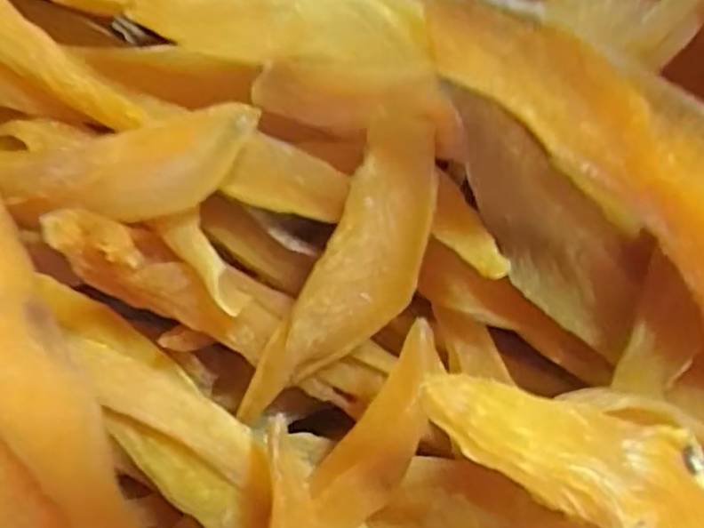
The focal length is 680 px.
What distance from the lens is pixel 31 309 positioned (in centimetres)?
9.8

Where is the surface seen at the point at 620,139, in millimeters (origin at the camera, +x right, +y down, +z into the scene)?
(37, -17, 93)

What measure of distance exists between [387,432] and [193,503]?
42mm

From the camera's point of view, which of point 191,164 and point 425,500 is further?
point 425,500

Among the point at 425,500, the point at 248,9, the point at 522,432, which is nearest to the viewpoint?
the point at 522,432

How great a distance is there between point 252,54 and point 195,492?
3.20 inches

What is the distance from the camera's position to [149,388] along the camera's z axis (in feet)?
0.398

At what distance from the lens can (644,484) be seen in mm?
90

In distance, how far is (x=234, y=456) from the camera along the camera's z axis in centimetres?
12.6

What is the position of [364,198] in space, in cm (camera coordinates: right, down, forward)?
(0.2, -1.0, 10.3)

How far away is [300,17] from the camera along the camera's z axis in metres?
0.109

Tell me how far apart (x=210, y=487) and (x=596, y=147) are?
0.302 ft

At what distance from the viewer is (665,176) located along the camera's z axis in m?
0.096

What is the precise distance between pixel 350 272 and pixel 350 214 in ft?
0.039

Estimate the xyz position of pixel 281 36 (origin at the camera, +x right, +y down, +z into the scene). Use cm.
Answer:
(-1.1, -3.7, 11.0)

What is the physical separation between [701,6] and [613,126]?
28 millimetres

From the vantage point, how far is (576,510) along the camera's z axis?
0.091 m

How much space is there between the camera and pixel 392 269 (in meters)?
0.114

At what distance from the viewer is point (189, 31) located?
109mm

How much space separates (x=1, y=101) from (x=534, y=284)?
112 millimetres

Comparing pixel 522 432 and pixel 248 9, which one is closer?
pixel 522 432

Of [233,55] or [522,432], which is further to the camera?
[233,55]

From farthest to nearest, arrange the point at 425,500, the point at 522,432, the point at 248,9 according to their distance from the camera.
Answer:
the point at 425,500 > the point at 248,9 > the point at 522,432
